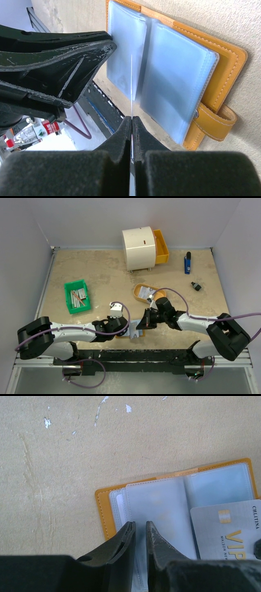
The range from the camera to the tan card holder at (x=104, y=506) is 162 mm.
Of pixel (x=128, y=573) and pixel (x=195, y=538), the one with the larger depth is pixel (x=195, y=538).
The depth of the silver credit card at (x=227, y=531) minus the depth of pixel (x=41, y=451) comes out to -26 mm.
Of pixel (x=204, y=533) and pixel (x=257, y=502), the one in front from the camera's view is pixel (x=257, y=502).
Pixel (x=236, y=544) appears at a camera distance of 131 mm.
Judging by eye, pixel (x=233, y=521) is 129 mm from the camera.
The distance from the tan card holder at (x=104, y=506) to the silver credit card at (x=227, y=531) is 106 mm.
